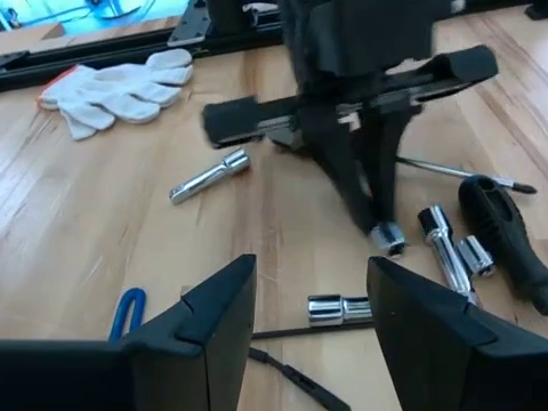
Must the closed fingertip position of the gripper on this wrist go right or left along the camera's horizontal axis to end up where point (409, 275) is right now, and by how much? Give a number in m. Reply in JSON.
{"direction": "right", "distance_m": 0.021}

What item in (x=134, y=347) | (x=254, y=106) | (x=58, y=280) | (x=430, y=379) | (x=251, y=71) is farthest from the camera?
(x=251, y=71)

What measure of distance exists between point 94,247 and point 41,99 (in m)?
0.273

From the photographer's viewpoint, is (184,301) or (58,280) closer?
(184,301)

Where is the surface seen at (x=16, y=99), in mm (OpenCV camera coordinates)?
(-348, -142, 501)

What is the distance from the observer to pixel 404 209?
0.835 feet

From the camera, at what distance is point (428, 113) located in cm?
32.3

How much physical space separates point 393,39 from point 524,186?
0.145 metres

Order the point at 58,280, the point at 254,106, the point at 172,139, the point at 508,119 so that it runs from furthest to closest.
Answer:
the point at 172,139 → the point at 508,119 → the point at 58,280 → the point at 254,106

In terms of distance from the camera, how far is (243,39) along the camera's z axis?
0.469 metres

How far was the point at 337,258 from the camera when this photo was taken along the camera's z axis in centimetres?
23.7

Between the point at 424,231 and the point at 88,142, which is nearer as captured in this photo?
the point at 424,231

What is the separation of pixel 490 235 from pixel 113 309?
0.236m

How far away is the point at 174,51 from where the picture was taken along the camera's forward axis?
1.551 ft

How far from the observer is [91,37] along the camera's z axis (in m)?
0.596

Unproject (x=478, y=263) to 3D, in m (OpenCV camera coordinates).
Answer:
(0.114, 0.032, 0.203)

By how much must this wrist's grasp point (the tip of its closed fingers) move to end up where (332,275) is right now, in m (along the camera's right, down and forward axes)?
(0.025, 0.024, 0.120)

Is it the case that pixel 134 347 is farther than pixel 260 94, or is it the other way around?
pixel 260 94

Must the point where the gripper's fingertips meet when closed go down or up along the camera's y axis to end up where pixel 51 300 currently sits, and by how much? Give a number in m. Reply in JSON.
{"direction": "down", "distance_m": 0.046}

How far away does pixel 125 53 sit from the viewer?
0.501 m

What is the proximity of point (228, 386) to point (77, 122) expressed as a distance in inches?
16.38

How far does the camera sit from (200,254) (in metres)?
0.260

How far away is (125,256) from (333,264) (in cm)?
15.2

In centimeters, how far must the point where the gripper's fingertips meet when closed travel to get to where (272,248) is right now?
14.4

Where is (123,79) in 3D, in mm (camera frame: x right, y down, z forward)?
(-182, -153, 450)

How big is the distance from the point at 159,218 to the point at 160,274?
54 millimetres

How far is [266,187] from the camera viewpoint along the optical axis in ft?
0.964
